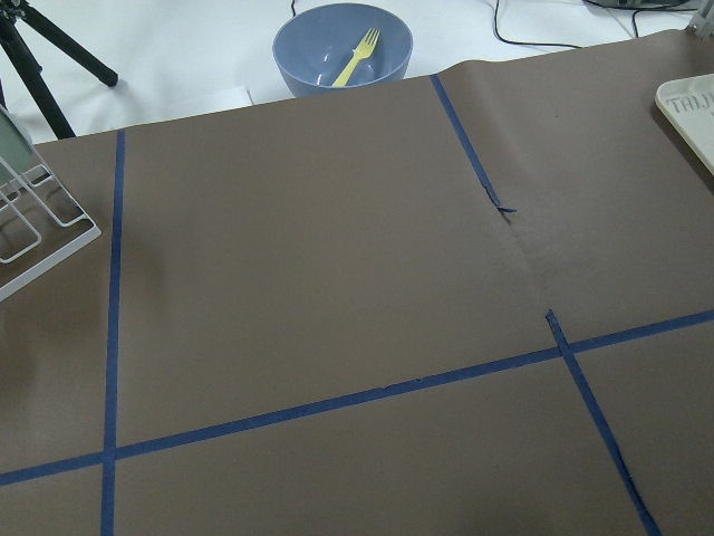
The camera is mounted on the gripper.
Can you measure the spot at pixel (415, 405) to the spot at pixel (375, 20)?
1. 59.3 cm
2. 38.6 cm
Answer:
1
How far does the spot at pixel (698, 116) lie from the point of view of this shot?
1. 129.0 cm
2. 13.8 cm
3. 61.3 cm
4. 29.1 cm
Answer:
3
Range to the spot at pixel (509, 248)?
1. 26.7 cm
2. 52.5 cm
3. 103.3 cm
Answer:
2
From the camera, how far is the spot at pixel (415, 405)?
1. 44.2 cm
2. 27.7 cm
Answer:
1
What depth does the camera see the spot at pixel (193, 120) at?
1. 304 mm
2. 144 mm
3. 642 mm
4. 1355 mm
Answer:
3
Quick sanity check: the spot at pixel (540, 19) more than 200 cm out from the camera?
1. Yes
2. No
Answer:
2
